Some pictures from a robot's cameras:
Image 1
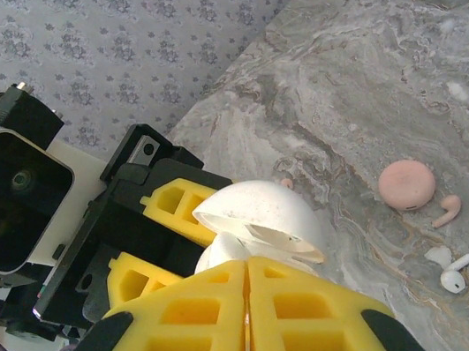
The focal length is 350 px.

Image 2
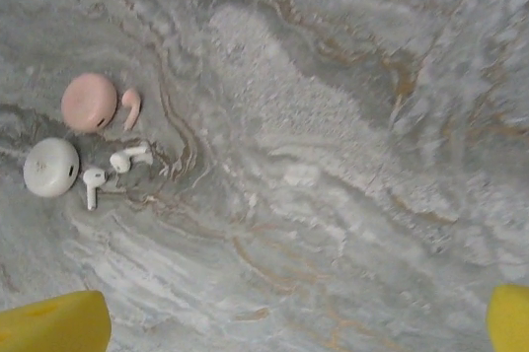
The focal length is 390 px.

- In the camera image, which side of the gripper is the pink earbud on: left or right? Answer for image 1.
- right
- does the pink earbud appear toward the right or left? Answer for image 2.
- left
